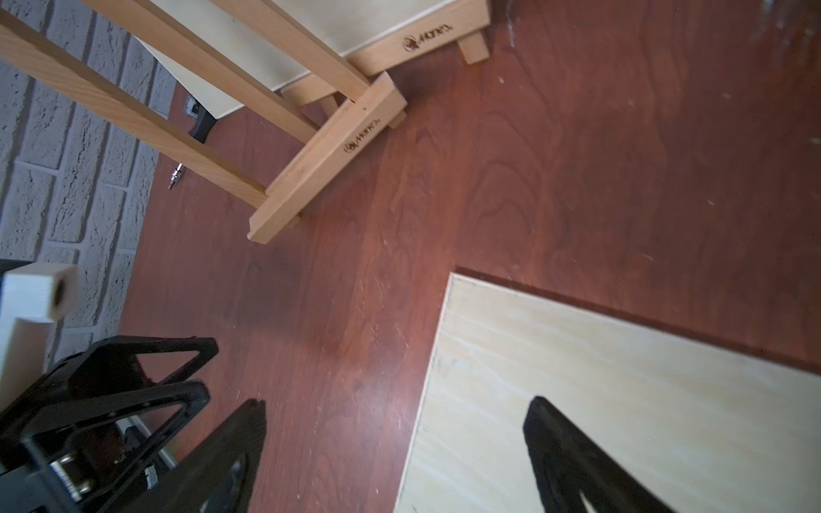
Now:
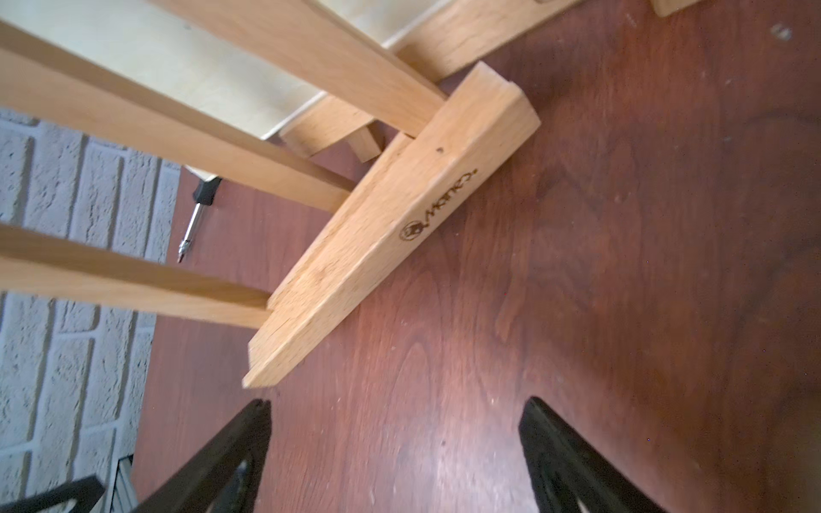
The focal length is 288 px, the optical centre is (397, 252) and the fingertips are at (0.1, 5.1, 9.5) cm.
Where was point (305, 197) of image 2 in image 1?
[294, 131]
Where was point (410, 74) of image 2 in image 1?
[352, 71]
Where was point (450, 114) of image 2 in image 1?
[370, 92]
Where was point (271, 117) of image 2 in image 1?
[276, 79]
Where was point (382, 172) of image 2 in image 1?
[338, 117]
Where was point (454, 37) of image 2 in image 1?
[373, 58]
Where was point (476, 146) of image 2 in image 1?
[379, 109]
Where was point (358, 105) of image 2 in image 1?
[328, 81]
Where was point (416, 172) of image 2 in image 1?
[352, 118]
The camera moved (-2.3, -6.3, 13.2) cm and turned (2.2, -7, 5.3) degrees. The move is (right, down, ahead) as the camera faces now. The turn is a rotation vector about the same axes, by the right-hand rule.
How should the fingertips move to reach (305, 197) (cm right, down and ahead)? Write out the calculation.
Match in image 1: (294, 131)
Lens distortion: small, but non-square pixels can throw off triangulation
Depth by eye ~ 15.0 cm
Right of the camera ~ -4.8 cm
Down from the camera ~ -2.7 cm
From the fingertips = (right, down, depth) - fingertips = (-4.8, -2.7, 15.0) - (0.1, 5.1, 9.5) = (-4.9, -7.8, 5.5) cm
Between the fingers? no
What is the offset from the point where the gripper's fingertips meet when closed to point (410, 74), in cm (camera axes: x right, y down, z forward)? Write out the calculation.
Match in image 1: (352, 71)
Lens distortion: small
With the camera's turn undone = (352, 71) rotated by (-2.2, 7, -5.3) degrees = (373, 92)
Shift in x = 373 - 410 = -37 px
Pixels from centre = 373 - 397 = -24 px
Depth = (focal length * move right - pixels from centre * move ahead) / shift = (288 * (-2.3) - (-24) * 13.2) / (-37) = (-662.4 - (-316.8)) / (-37) = -345.6 / (-37) = 9.3 cm
Right of the camera ~ 0.4 cm
Down from the camera ~ -5.4 cm
From the fingertips = (right, down, depth) - fingertips = (0.4, -5.4, 9.3) - (0.1, 5.1, 9.5) = (0.3, -10.5, -0.2) cm
Between the fingers? no
